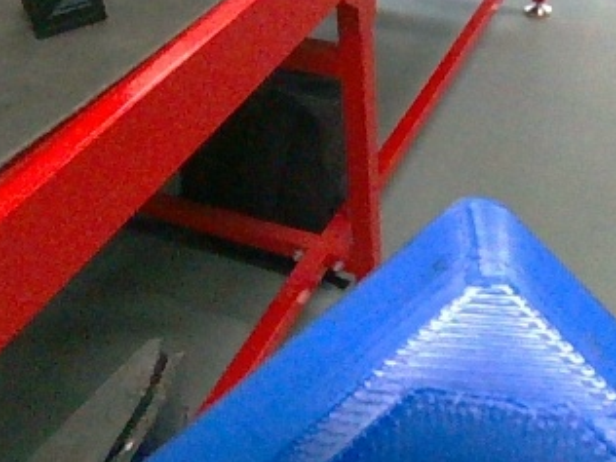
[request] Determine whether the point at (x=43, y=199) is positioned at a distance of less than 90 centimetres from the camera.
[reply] Yes.
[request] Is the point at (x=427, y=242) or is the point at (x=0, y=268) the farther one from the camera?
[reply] The point at (x=0, y=268).
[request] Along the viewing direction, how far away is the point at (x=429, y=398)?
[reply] 6.4 centimetres.
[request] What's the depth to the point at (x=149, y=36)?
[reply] 75.9 centimetres.
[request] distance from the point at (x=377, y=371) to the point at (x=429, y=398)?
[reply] 0.5 centimetres.
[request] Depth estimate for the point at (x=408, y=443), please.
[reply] 6.3 centimetres.
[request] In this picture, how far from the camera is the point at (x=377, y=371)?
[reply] 6.5 centimetres.
